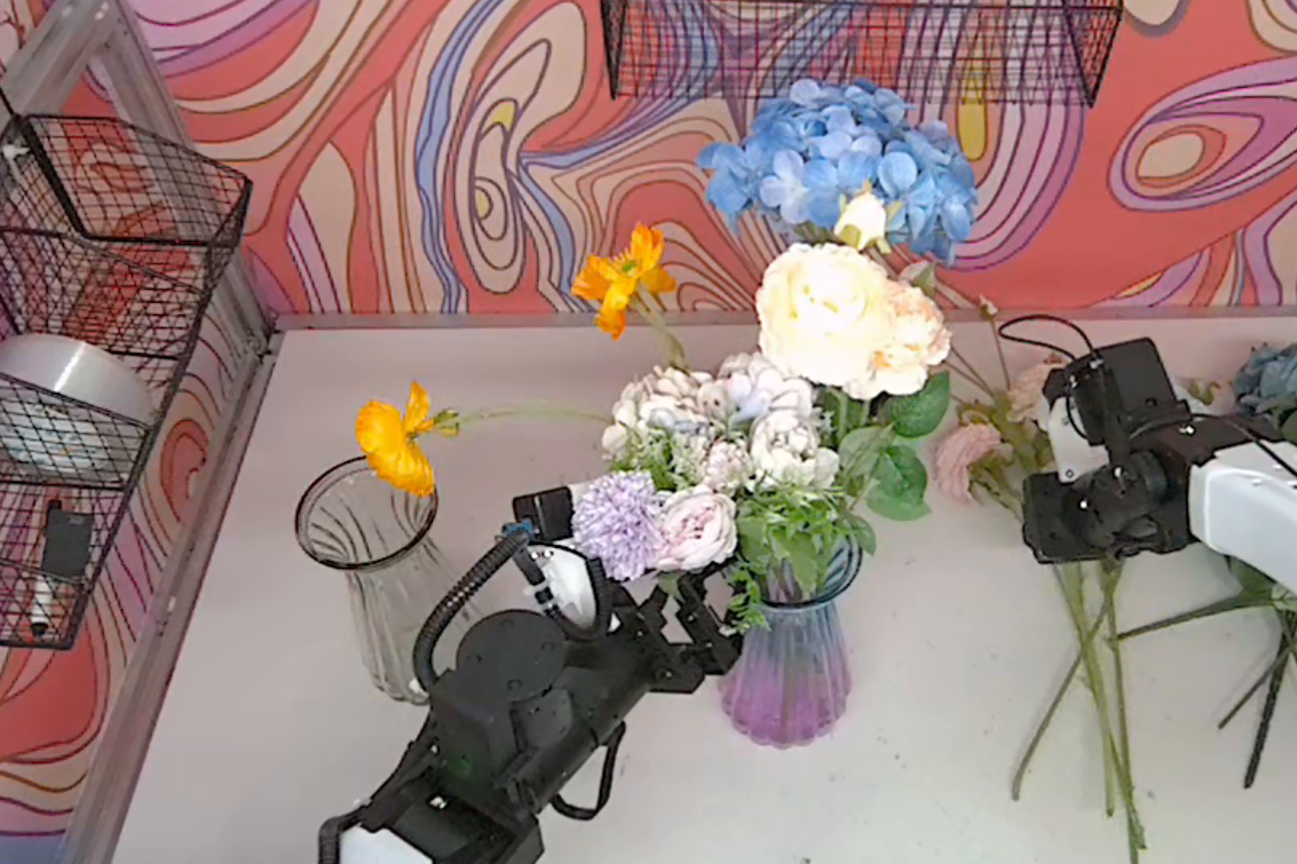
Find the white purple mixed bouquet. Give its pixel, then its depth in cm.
(723, 468), 70.3 cm
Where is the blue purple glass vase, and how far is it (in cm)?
(786, 682), 88.2 cm
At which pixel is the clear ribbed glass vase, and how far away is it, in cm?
(380, 529), 84.6 cm
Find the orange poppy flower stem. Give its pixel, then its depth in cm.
(622, 282), 69.6 cm
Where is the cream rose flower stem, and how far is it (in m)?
(845, 327), 0.638 m
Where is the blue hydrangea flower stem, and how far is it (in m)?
(813, 148), 0.688 m
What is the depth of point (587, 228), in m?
1.203
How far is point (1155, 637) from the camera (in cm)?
99.7
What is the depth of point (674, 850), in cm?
96.1
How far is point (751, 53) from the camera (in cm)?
105.8
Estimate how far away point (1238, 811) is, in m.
0.907
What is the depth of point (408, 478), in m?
0.732
